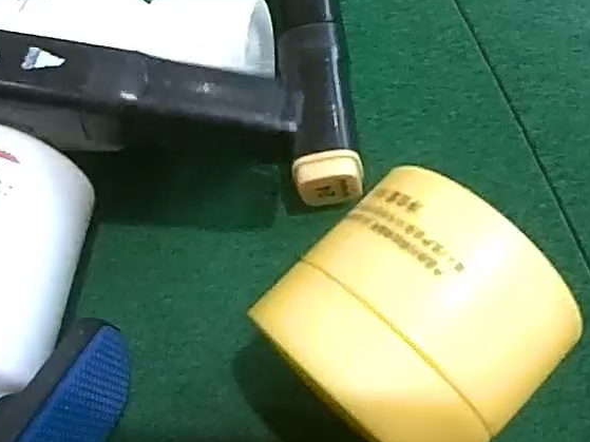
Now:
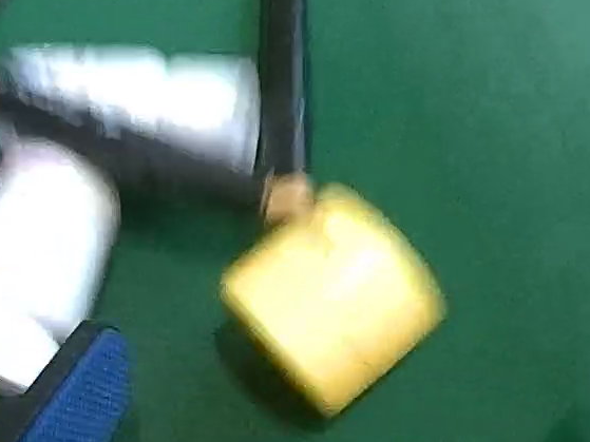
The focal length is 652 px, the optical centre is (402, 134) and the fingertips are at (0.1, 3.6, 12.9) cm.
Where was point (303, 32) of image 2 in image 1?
out of view
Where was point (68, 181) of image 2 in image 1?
[18, 177]
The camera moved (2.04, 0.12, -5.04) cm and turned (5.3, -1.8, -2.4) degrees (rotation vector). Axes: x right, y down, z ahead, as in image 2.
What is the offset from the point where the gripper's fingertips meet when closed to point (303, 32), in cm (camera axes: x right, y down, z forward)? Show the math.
In image 1: out of view, so can't triangulate
Depth: about 21.6 cm
Right of the camera: about -3.4 cm
Down from the camera: about -3.5 cm
From the fingertips = (right, down, depth) - fingertips = (-3.4, -3.5, 21.6) - (0.1, 3.6, 12.9) = (-3.5, -7.1, 8.7) cm
Between the fingers? no
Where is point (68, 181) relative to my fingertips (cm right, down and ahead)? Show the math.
In image 1: (18, 177)
Lens distortion: too large to triangulate
Depth: about 15.2 cm
Right of the camera: about -8.6 cm
Down from the camera: about 1.2 cm
From the fingertips = (right, down, depth) - fingertips = (-8.6, 1.2, 15.2) - (0.1, 3.6, 12.9) = (-8.7, -2.4, 2.3) cm
Between the fingers? no
